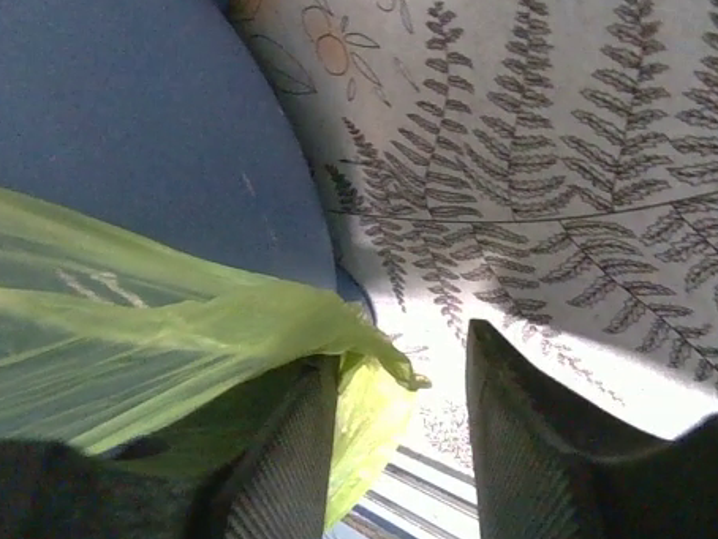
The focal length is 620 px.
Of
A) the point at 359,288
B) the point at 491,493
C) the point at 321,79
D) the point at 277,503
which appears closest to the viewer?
the point at 277,503

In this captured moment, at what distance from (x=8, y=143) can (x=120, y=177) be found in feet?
0.060

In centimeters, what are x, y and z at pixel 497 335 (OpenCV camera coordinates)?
(2.8, 1.4, 12.5)

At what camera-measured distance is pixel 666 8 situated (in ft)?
0.298

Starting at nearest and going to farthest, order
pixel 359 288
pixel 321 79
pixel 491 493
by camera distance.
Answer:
pixel 491 493 < pixel 321 79 < pixel 359 288

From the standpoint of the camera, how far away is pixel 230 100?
134mm

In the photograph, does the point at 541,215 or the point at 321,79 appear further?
the point at 321,79

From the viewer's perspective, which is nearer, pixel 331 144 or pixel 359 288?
pixel 331 144

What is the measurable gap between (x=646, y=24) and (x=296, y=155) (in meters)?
0.086

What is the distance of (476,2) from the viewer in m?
0.113

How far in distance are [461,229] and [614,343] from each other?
0.044m

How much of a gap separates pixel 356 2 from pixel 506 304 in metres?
0.080

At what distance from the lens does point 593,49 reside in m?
0.102

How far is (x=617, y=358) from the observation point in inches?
5.37

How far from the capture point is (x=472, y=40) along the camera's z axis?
0.389 feet

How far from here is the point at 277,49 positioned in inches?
6.37

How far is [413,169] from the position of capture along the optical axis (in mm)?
151

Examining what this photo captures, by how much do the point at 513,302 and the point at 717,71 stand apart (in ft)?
0.244

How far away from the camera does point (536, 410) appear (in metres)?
0.086

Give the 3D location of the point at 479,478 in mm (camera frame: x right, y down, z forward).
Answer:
(24, 42, 122)

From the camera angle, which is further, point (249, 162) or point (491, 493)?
point (249, 162)

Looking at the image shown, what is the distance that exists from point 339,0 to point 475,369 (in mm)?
86

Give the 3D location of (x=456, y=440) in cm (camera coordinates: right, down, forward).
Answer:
(3.3, 5.8, 20.8)
